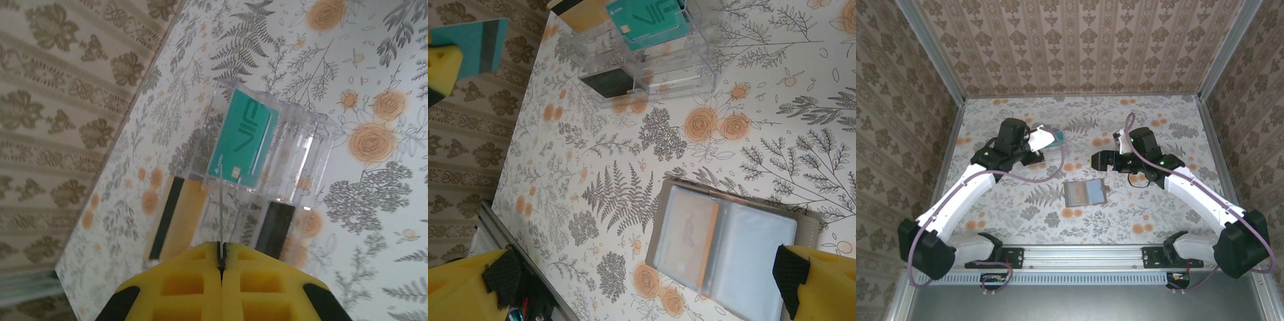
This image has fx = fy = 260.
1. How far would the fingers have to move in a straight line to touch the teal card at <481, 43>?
Distance is 22.3 centimeters.
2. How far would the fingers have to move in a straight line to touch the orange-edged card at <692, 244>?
Distance is 18.8 centimeters.
